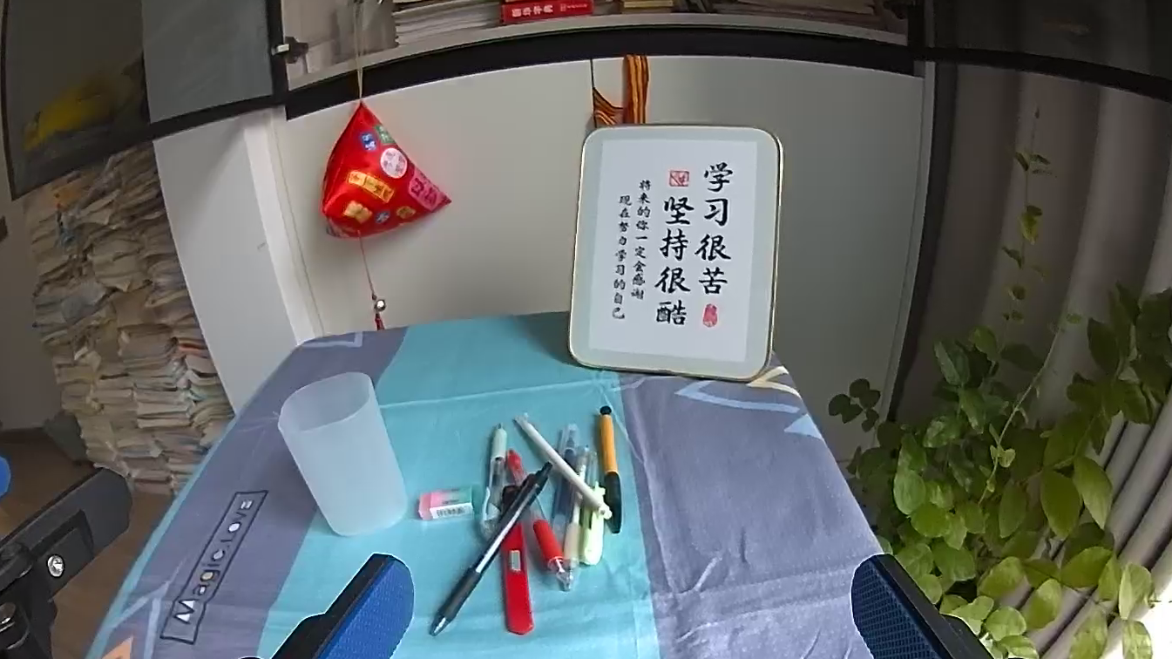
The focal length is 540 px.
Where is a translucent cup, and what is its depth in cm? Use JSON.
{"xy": [341, 451], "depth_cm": 30.4}
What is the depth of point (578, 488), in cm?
36.0
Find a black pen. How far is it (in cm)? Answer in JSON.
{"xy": [534, 483], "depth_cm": 35.4}
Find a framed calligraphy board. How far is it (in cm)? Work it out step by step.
Position in the image: (680, 207)
Endpoints: (576, 241), (776, 256)
Size in the image = √((776 - 576)² + (256 - 241)²) = 201 px
True size ≈ 19.0 cm
Depth = focal length × true size / size in the image = 540 × 19.0 / 201 = 51.0 cm
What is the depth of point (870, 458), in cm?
69.7
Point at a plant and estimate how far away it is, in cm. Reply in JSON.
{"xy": [989, 499], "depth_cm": 51.7}
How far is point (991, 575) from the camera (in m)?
0.48
